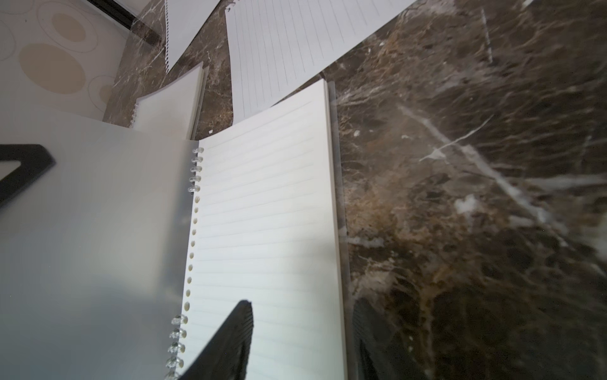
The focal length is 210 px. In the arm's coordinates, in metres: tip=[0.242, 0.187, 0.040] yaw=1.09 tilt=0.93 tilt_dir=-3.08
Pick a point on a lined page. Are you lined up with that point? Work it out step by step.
Lined page: at (264, 231)
Going straight down, the gripper lands at: (333, 300)
Offset right in the picture ≈ -0.053 m
Offset up in the picture ≈ 0.038 m
Picture right, in the arm's axes = (cos(yaw), sin(yaw)) = (cos(1.09), sin(1.09)) = (0.462, 0.887)
Picture up, in the arm's axes = (-sin(yaw), cos(yaw)) = (-0.887, 0.462)
Move = offset right × picture right + offset up × picture up = -0.053 × (0.462, 0.887) + 0.038 × (-0.887, 0.462) = (-0.058, -0.029) m
New position = tip + move = (0.242, 0.187) + (-0.058, -0.029) = (0.184, 0.158) m
Distance to move = √((-0.058)² + (-0.029)²) = 0.065 m
Lined up (within 0.02 m)? 0.065 ≥ 0.02, so no
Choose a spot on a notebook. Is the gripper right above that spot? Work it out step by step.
Notebook: at (167, 111)
Going straight down, the gripper lands at: (333, 300)
Offset right in the picture ≈ -0.239 m
Offset up in the picture ≈ 0.199 m
Picture right, in the arm's axes = (cos(yaw), sin(yaw)) = (cos(1.09), sin(1.09)) = (0.462, 0.887)
Picture up, in the arm's axes = (-sin(yaw), cos(yaw)) = (-0.887, 0.462)
Move = offset right × picture right + offset up × picture up = -0.239 × (0.462, 0.887) + 0.199 × (-0.887, 0.462) = (-0.287, -0.120) m
New position = tip + move = (0.242, 0.187) + (-0.287, -0.120) = (-0.045, 0.067) m
Distance to move = √((-0.287)² + (-0.120)²) = 0.311 m
Lined up (within 0.02 m)? 0.311 ≥ 0.02, so no
